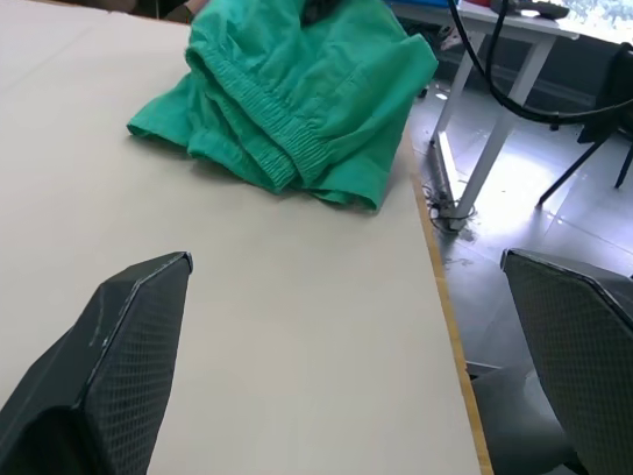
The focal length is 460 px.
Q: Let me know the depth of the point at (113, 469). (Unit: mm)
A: 61 mm
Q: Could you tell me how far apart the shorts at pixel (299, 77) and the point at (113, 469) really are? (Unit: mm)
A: 346 mm
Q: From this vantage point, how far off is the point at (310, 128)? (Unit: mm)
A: 352 mm
